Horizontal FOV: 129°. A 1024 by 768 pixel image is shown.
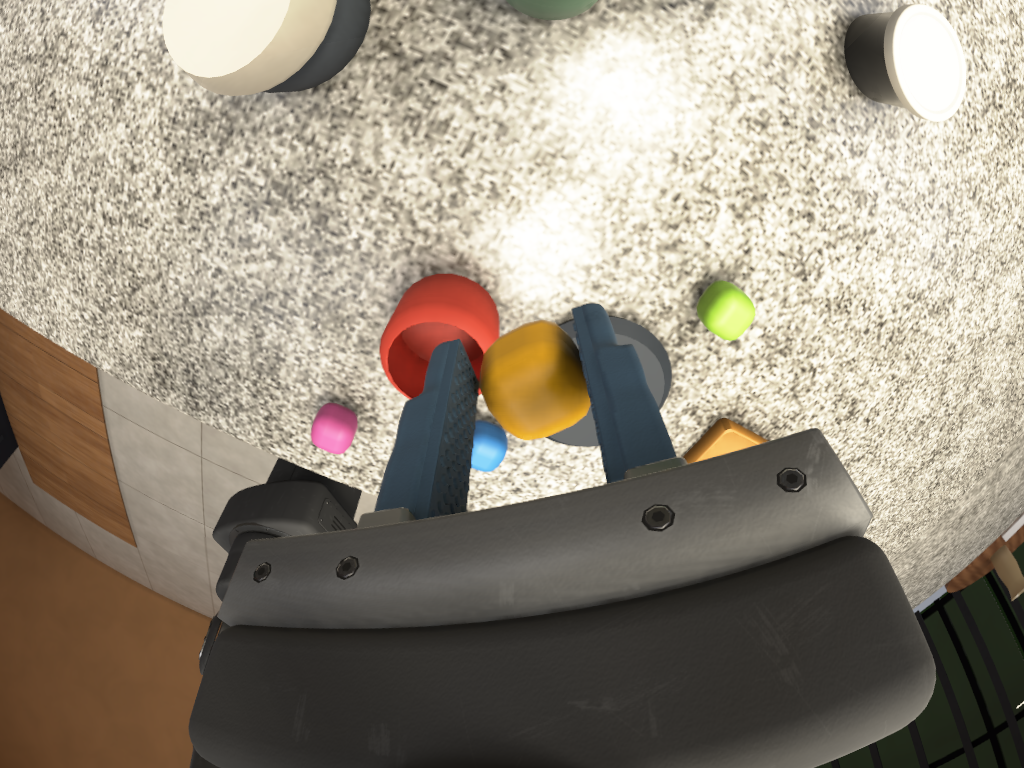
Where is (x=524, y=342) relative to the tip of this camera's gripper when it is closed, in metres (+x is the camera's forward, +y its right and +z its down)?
(-0.014, 0.000, 0.000)

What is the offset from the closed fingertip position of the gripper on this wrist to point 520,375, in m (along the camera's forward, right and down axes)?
(-0.018, -0.001, 0.010)

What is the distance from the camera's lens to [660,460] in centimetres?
8.4

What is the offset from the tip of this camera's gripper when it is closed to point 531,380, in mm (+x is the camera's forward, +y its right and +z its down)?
(-19, 2, 11)

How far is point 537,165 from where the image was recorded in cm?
24.3

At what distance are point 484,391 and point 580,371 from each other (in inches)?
1.21

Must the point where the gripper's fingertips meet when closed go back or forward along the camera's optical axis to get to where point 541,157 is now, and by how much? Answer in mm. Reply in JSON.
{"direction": "forward", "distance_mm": 86}

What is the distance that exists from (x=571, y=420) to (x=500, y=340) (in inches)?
1.38

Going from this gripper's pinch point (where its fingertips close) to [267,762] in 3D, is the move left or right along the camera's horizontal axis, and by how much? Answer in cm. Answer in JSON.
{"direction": "left", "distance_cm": 3.8}

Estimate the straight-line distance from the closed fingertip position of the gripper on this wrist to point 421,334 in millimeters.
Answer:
165

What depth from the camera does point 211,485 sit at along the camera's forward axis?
179.4 cm

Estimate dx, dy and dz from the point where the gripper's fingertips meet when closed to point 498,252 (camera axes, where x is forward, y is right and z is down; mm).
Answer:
(120, -12, -69)

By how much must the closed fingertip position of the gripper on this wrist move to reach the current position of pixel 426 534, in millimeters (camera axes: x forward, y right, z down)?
(-84, -18, 37)

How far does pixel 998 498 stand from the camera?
0.490 meters

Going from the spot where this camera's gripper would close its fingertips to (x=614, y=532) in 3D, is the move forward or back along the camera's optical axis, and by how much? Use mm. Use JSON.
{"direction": "back", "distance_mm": 93}

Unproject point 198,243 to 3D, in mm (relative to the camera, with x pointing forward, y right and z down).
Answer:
(260, -223, -100)

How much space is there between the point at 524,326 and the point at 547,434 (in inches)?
1.42

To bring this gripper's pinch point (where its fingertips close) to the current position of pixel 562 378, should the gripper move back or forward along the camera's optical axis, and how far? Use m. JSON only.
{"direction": "back", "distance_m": 0.019}

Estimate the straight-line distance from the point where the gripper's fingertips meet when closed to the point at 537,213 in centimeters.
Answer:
13.9

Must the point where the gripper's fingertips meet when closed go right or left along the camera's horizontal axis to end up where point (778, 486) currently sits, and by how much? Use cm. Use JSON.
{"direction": "right", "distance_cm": 3.4}
